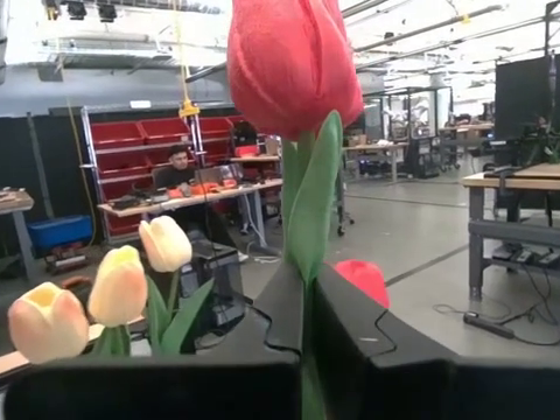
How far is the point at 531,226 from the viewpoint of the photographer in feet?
7.093

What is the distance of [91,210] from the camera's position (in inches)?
164.27

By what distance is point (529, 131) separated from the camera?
2442mm

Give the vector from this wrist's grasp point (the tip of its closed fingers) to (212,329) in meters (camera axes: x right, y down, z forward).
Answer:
(-0.428, 0.728, 2.228)

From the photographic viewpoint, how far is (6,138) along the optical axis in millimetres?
3871

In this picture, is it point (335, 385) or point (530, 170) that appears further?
point (530, 170)

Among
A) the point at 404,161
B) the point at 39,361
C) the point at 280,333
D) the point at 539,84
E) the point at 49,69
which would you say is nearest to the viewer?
the point at 280,333

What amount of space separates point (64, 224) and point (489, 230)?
3.706 m

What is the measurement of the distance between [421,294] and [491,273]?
1.880 feet

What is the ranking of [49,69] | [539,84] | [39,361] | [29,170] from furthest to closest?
[49,69]
[29,170]
[539,84]
[39,361]

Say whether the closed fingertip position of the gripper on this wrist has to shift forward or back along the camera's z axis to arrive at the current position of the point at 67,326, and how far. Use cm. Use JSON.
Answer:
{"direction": "forward", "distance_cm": 7.0}

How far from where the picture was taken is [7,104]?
13.850 ft

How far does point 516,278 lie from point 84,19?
500.0cm

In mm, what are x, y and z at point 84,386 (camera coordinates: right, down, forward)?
(-18, 17, 35)

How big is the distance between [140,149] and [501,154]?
342.0cm

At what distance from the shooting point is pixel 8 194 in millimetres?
2499

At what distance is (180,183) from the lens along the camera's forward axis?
11.861 feet

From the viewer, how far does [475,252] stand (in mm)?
2433

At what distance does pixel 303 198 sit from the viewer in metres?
0.095

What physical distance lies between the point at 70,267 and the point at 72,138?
4.935 feet

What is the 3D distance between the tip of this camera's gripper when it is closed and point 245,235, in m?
4.074

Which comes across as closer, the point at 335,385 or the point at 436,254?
the point at 335,385

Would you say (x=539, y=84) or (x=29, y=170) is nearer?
(x=539, y=84)

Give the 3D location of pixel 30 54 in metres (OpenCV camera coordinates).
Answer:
(-2.842, -1.776, 4.217)

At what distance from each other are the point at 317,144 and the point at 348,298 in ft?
0.124

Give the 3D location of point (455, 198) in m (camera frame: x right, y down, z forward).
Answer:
(2.301, -0.144, 4.960)

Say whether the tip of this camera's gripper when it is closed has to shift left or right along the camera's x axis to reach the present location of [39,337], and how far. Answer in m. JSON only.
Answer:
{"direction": "left", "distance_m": 0.122}
